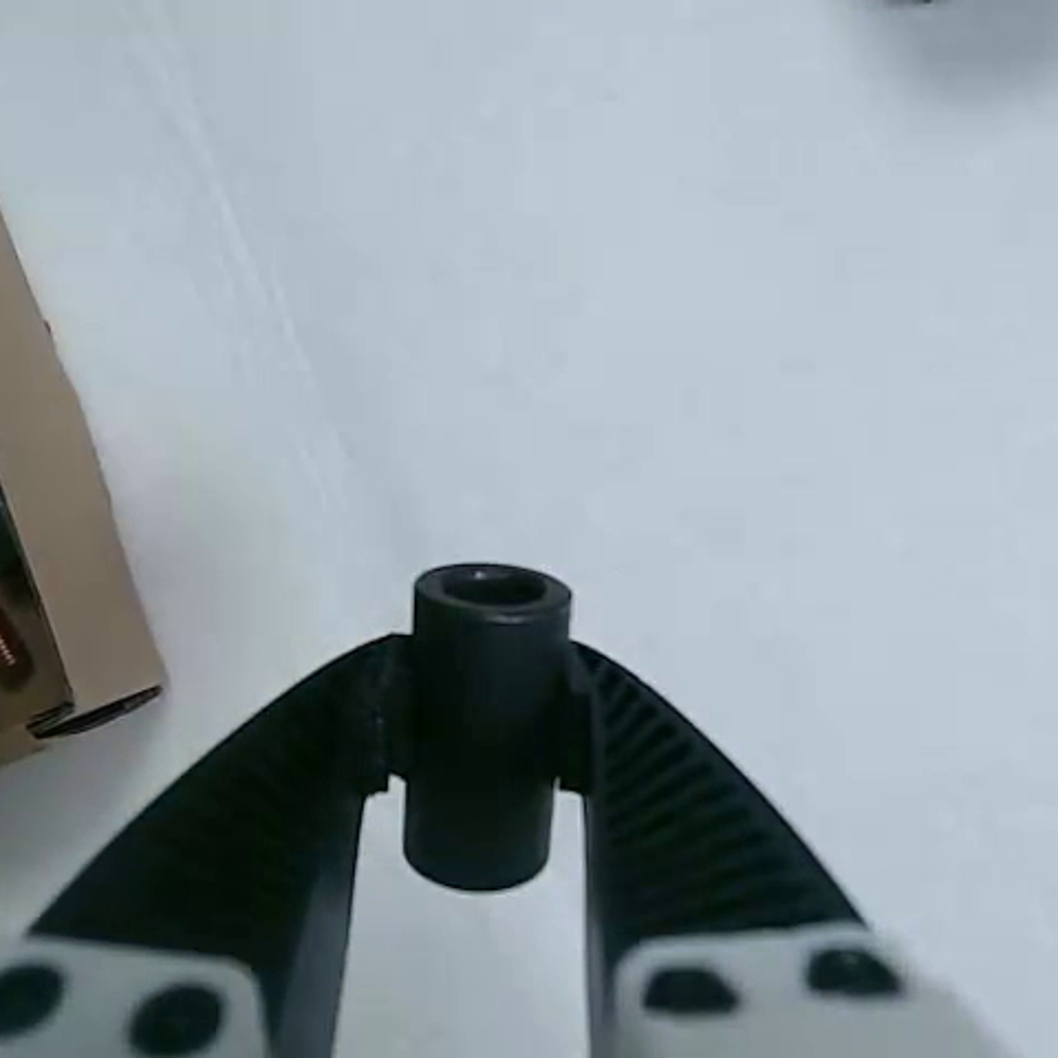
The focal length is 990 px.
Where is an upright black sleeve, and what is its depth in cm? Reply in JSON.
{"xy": [488, 715], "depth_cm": 12.7}
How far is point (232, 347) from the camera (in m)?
0.26
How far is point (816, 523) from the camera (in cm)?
25.0
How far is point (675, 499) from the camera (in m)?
0.25
